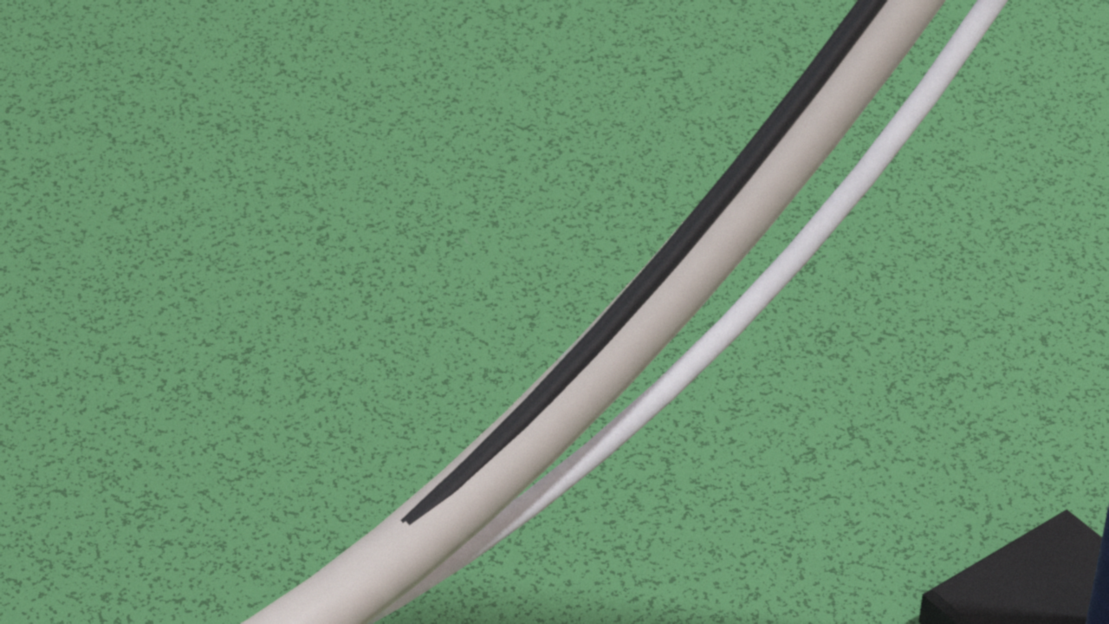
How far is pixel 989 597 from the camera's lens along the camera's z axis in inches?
32.80

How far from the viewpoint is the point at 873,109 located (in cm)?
102.3

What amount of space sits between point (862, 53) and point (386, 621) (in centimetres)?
30.4

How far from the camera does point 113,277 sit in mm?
950

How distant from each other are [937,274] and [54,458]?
28.0 cm

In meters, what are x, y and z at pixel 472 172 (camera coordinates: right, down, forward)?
(-0.027, -0.045, 0.993)

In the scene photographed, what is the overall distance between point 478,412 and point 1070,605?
186 mm

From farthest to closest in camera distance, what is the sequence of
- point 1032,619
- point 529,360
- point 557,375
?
1. point 529,360
2. point 1032,619
3. point 557,375

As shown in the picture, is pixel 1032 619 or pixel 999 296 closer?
pixel 1032 619

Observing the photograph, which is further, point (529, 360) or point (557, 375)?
point (529, 360)

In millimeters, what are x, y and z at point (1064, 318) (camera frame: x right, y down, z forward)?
(157, 2, 944)

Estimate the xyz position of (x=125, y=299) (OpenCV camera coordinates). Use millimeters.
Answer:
(-132, -4, 943)

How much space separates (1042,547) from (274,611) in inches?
12.90

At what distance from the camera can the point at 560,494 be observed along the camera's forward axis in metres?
0.611

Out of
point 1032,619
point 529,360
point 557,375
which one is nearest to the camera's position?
point 557,375

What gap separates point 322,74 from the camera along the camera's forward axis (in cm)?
103.2

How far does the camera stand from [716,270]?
1.955 ft

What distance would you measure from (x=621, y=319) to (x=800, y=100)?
0.179 ft

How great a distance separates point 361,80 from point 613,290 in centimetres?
13.6

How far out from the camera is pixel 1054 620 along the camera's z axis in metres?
0.827

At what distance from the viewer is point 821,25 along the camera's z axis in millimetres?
1059

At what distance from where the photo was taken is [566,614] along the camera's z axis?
846 mm
